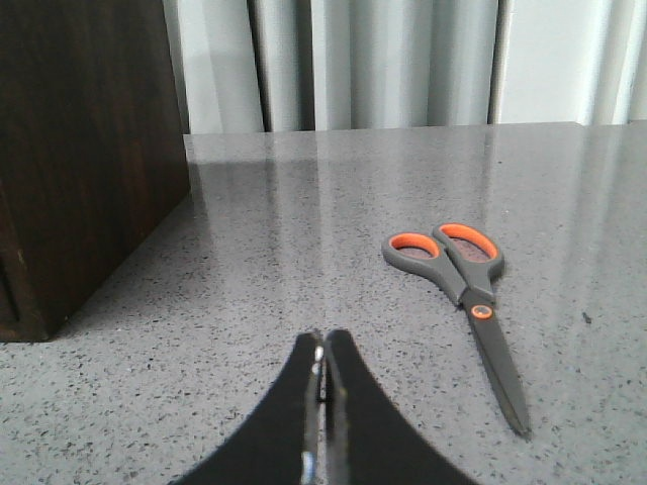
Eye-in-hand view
<question>How far must I push the gripper forward so the fingertips line up with the scissors located at (468,288), in centimeters? Use a full sentence.</question>
<answer>Ignoring sideways offset, the scissors located at (468,288) are ahead of the fingertips along the approach axis by 16.6 cm.</answer>
<question>How far must the arm move sideways so the gripper is aligned with the scissors located at (468,288), in centimeters? Use a full sentence.</question>
<answer>To be in line with the scissors located at (468,288), the fingertips should slide 8.6 cm to the right.</answer>
